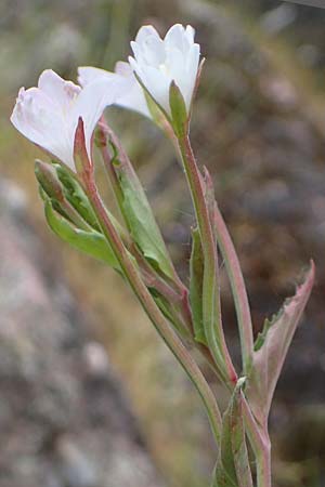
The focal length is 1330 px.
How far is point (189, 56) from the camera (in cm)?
11.1
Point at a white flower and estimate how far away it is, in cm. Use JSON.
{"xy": [61, 113], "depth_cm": 11.3}
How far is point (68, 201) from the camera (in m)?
0.12
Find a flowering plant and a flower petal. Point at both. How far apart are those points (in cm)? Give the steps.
Flowering plant: pixel (144, 241), depth ≈ 11.8 cm
Flower petal: pixel (42, 123), depth ≈ 11.2 cm
Difference across the image ≈ 1.3 cm
Depth difference = 11.8 - 11.2 = 0.6 cm
Straight-line distance = sqrt(difference across the image^2 + depth difference^2) = sqrt(1.3^2 + 0.6^2) = 1.4 cm
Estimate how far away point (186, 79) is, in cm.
11.1
